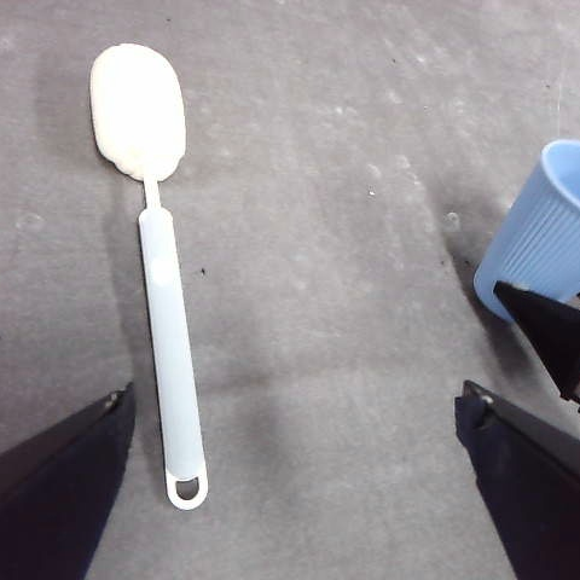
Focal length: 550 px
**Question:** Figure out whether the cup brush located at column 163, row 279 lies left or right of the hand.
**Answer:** It's left for the cup brush located at column 163, row 279.

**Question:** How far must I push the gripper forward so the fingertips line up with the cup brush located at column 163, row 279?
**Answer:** 166 millimetres ahead.

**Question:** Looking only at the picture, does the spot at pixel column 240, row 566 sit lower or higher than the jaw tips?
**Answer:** In the picture, the spot at pixel column 240, row 566 appears lower than the jaw tips.

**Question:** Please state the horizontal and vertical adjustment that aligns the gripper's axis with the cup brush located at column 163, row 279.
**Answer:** Shift 73 millimetres left and 27 millimetres down.

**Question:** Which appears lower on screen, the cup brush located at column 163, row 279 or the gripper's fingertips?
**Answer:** The gripper's fingertips are lower in the frame.

